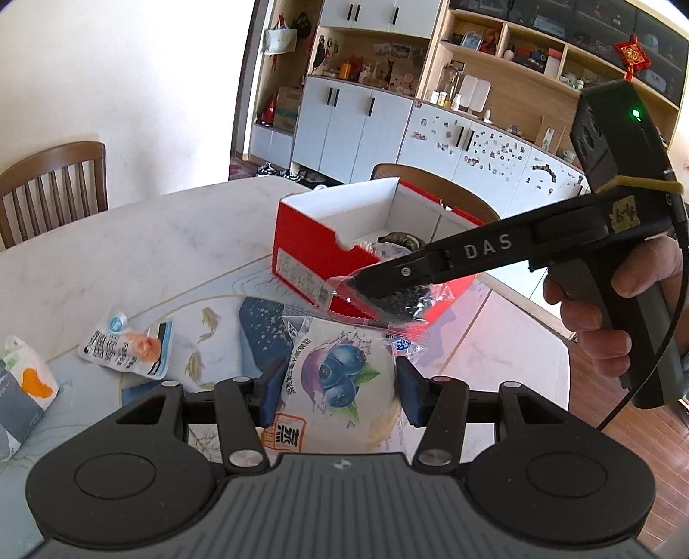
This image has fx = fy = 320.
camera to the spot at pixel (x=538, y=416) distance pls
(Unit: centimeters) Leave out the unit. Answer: 7.5
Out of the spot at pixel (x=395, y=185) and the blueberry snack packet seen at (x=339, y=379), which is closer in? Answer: blueberry snack packet seen at (x=339, y=379)
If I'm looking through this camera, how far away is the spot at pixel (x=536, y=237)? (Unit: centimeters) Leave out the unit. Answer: 11.3
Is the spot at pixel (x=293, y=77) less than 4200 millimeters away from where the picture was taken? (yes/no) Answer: Yes.
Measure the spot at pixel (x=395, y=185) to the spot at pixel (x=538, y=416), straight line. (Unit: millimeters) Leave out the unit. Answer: 531
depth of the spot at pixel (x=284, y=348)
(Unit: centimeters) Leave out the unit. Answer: 33.7
